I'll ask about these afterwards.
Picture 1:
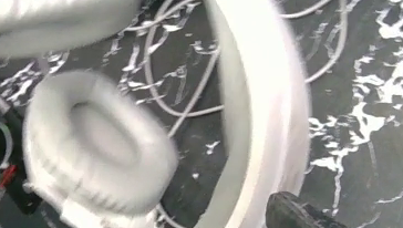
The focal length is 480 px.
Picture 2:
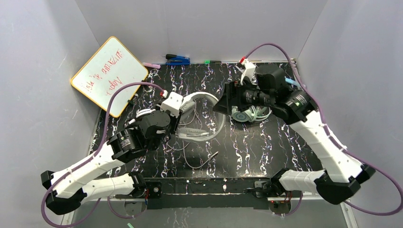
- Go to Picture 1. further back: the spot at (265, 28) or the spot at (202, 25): the spot at (202, 25)
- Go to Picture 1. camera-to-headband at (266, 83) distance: 6.9 inches
